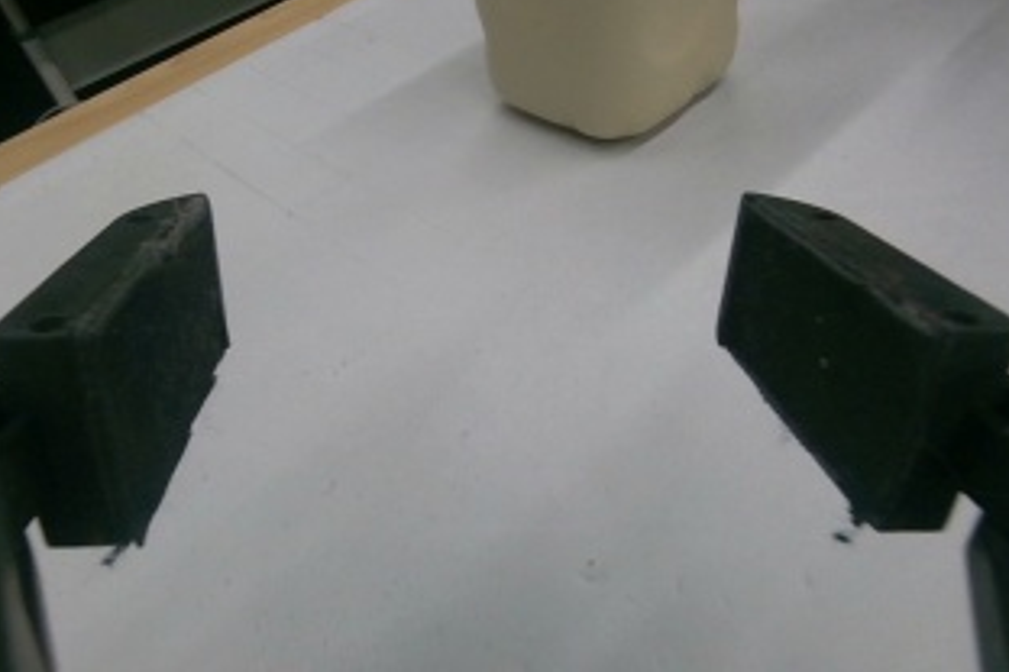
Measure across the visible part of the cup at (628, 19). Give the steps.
Physical size ≈ 9.6 cm
Edge pixels: (480, 19), (738, 19)
Apparent size = 738 - 480 = 258 px
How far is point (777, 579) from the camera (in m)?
0.148
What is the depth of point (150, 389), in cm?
8.4
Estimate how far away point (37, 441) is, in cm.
7.4
